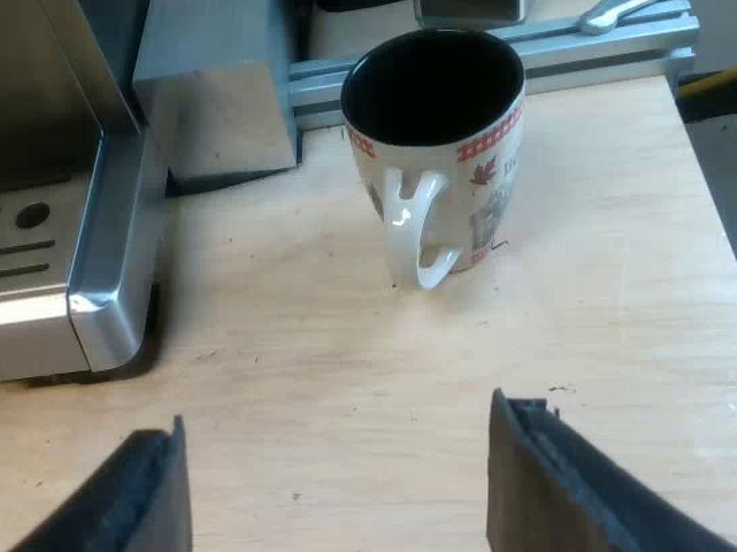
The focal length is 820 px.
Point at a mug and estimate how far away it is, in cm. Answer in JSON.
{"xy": [435, 148], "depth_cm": 34.2}
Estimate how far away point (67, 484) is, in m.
0.401
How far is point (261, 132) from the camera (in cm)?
48.1
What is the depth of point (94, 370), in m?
0.417
